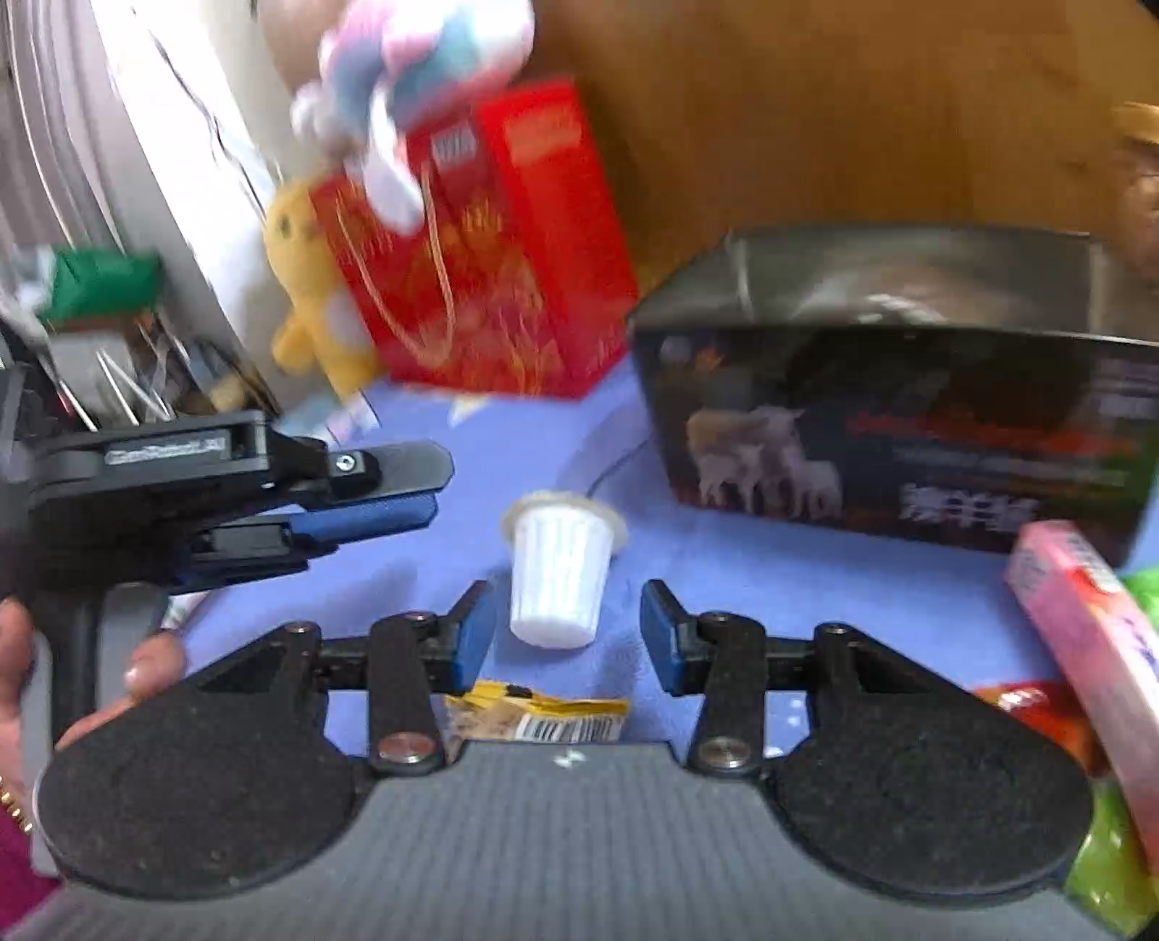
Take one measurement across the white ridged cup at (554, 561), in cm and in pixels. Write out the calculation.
Physical size ≈ 5.1 cm
Opposite edges: (528, 643), (576, 494)
Size in pixels = sqrt((576 - 528)^2 + (643 - 494)^2) = 157 px
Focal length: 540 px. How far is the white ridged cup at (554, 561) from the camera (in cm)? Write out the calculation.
Distance from the camera = focal length * physical size / size in pixels = 540 * 5.1 / 157 = 17.5 cm
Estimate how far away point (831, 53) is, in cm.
20.7
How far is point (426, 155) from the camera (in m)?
0.27
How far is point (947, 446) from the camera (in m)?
0.12
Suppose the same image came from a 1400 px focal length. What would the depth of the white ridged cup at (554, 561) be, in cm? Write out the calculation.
Distance from the camera = focal length * physical size / size in pixels = 1400 * 5.1 / 157 = 45.5 cm
